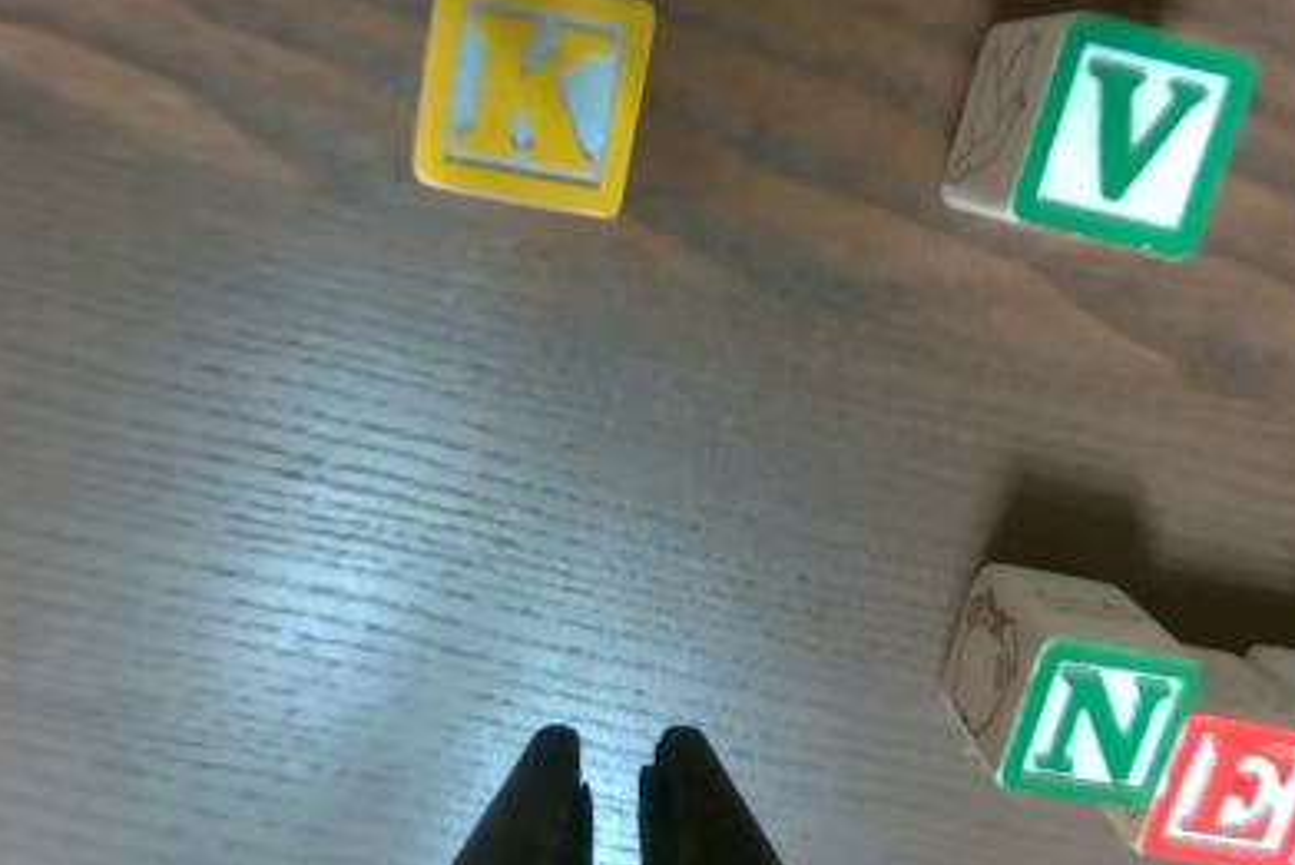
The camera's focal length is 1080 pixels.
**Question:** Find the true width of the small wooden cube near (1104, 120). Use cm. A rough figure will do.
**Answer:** around 4 cm

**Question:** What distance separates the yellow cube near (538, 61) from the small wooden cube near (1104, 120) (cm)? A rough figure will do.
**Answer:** around 8 cm

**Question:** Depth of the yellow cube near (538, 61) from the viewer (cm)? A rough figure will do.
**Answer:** around 15 cm

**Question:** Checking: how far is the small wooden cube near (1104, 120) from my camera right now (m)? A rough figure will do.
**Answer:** around 0.15 m

